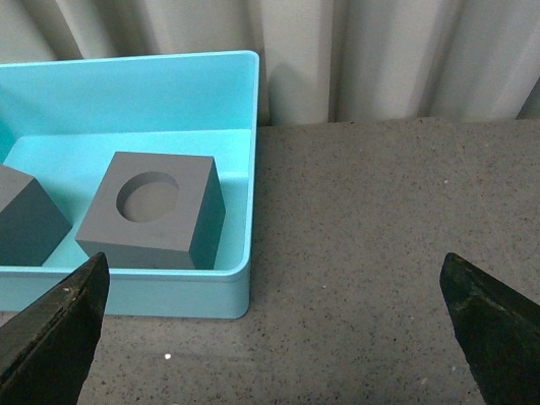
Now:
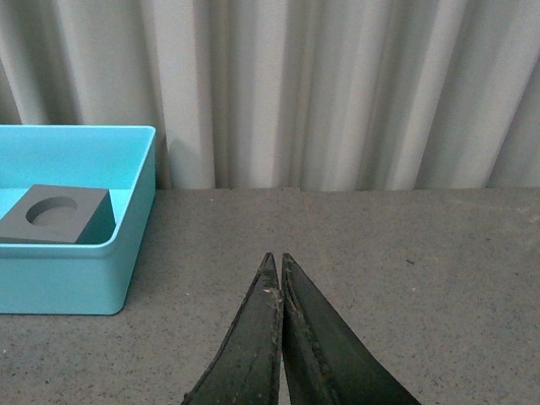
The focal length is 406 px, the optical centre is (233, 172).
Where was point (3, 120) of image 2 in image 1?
[60, 54]
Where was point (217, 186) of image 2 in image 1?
[332, 119]
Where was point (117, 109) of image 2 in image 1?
[203, 28]
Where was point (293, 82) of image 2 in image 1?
out of view
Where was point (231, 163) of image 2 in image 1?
[350, 87]
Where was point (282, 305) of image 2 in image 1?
on the gripper
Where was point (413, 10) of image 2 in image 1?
out of view
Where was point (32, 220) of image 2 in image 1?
[123, 205]
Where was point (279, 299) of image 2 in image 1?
on the gripper
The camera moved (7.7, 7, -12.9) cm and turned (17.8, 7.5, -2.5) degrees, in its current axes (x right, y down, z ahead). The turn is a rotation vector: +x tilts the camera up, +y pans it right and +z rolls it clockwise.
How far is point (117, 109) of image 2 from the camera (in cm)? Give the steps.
Match in image 1: (203, 28)
Lens distortion: small
Corrected for the turn = (203, 28) rotated by (-17.8, -7.5, 2.5) degrees = (155, 156)
Parallax in y = 156 - 109 = 47 px
Pixels from centre = 156 - 172 = -16 px
Depth = (focal length * move down - pixels from centre * move ahead) / parallax = (406 * 7 - (-16) * (-12.9)) / 47 = (2842 - 206.4) / 47 = 2635.6 / 47 = 56.1 cm
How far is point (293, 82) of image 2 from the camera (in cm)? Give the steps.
Match in image 1: out of view, so can't triangulate
Depth ~ 54.8 cm
